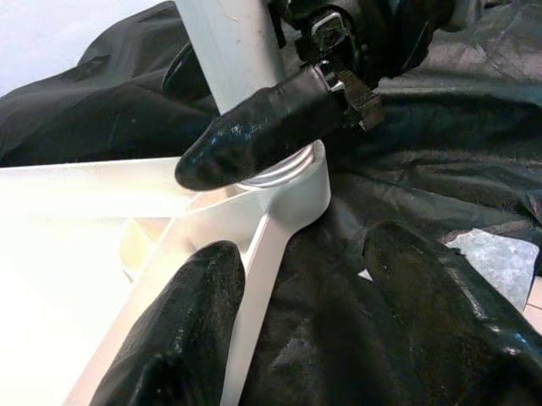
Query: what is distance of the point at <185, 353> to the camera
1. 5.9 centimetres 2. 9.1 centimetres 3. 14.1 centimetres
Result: 1
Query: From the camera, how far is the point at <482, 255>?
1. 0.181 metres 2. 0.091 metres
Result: 1
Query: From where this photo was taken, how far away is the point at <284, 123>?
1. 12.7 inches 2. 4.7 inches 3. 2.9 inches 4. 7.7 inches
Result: 2
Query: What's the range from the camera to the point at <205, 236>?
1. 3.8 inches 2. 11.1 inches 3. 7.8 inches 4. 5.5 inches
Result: 3
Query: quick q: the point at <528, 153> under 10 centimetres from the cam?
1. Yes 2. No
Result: 2
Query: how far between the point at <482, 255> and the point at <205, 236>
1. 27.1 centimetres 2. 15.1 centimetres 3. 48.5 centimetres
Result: 2
